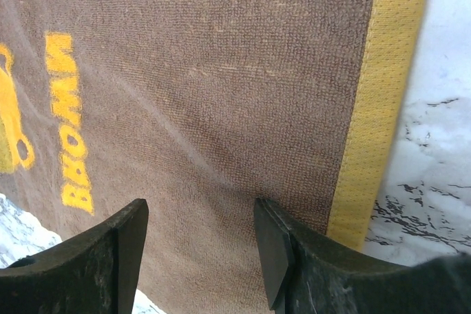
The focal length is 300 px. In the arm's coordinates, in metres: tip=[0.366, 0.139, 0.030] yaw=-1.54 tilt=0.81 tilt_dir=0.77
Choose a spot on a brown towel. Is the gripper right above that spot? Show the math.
Brown towel: pixel (195, 105)
Going straight down, the gripper lands at: (222, 192)
Error right in the picture ≈ -0.016 m
Error up in the picture ≈ 0.047 m
Picture right, in the arm's axes = (cos(yaw), sin(yaw)) = (cos(-1.54), sin(-1.54)) = (0.031, -1.000)
Picture up, in the arm's axes = (-sin(yaw), cos(yaw)) = (1.000, 0.031)
Move = error right × picture right + error up × picture up = -0.016 × (0.031, -1.000) + 0.047 × (1.000, 0.031) = (0.047, 0.017) m
New position = tip + move = (0.366, 0.139) + (0.047, 0.017) = (0.413, 0.156) m
Length of the move = √(0.047² + 0.017²) = 0.050 m
Lined up (within 0.02 m)? 0.050 ≥ 0.02, so no
